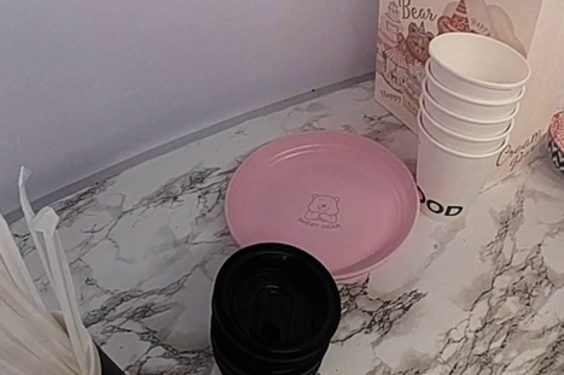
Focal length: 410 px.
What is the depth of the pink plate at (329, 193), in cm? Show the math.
Actual size ≈ 19.4 cm
Edges: (239, 168), (409, 230)
Size in the image = √((409 − 239)² + (230 − 168)²) = 181 px
Distance = focal length × actual size ÷ size in the image = 410 × 19.4 ÷ 181 = 43.9 cm
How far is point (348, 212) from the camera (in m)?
0.42
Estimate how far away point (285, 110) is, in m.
0.55
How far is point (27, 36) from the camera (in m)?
0.36
